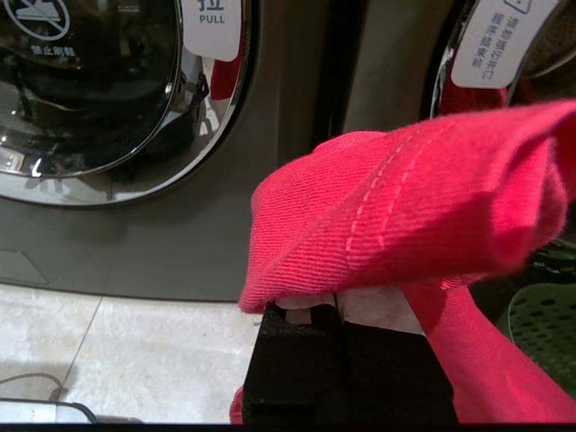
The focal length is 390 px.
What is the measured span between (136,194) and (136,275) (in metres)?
0.231

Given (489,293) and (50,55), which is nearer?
(50,55)

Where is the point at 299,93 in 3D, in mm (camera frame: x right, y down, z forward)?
(12, -132, 422)

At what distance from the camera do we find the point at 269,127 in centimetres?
44.1

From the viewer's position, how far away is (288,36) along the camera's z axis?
365 mm

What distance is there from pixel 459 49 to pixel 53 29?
367 millimetres

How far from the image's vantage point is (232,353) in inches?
28.49

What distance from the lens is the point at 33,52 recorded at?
1.257 ft

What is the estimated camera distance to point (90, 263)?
2.186 ft

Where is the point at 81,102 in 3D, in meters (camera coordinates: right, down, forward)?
(-0.228, -0.126, 0.431)

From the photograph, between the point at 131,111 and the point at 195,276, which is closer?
the point at 131,111

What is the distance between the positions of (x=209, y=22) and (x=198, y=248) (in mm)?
360

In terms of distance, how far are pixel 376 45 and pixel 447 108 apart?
8.9 centimetres

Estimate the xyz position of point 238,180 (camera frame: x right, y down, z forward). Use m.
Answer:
(-0.064, -0.046, 0.502)

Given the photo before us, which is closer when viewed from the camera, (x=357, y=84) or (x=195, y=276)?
(x=357, y=84)

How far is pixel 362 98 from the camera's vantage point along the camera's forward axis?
1.311 ft

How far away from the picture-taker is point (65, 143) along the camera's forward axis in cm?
47.8

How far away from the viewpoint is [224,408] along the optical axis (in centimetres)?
66.7

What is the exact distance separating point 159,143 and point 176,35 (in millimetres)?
134

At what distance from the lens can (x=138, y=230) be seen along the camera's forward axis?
0.586 metres

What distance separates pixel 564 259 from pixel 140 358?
2.231ft
